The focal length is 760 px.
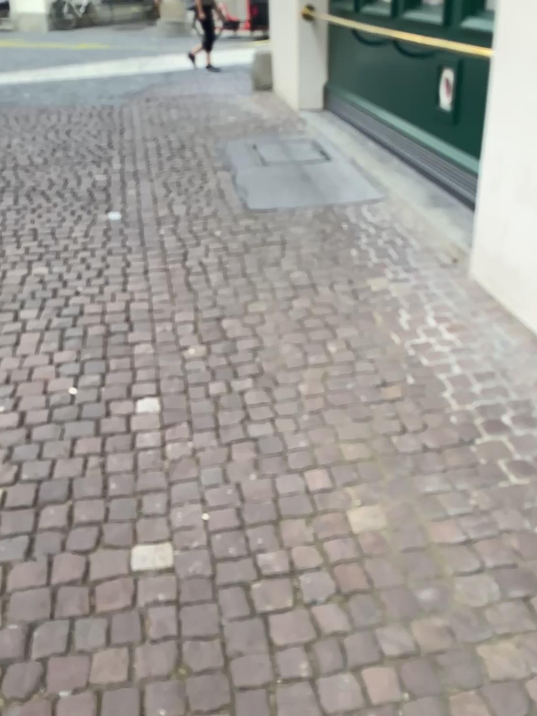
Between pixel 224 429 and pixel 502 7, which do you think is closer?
pixel 224 429

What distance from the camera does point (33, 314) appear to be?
356 cm

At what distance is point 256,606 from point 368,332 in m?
1.53

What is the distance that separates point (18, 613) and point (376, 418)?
4.24ft

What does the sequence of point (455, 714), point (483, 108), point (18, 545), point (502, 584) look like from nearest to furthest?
point (455, 714) < point (502, 584) < point (18, 545) < point (483, 108)

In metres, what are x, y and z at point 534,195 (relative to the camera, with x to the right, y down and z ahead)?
(1.05, -0.64, 2.98)

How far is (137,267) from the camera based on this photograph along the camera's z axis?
4.01 metres

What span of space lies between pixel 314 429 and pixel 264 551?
597mm

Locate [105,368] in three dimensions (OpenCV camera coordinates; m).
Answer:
(-0.66, 0.04, 3.07)

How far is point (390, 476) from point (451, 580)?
0.45 metres

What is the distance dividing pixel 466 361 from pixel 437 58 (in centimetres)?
255

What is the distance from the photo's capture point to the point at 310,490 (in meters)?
2.35

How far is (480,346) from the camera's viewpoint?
3.06m

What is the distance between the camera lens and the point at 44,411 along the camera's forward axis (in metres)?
2.81

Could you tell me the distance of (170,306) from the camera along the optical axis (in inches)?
140

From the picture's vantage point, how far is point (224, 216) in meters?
4.64

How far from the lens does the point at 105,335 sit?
3.33m

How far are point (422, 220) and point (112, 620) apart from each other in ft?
10.1

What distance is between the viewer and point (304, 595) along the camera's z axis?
1.99 m

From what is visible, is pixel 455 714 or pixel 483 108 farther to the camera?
pixel 483 108

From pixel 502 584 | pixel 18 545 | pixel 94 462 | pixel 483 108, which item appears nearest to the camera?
pixel 502 584

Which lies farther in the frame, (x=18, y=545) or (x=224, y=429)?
(x=224, y=429)

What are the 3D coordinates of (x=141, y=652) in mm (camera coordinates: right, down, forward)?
(-302, 701, 1858)
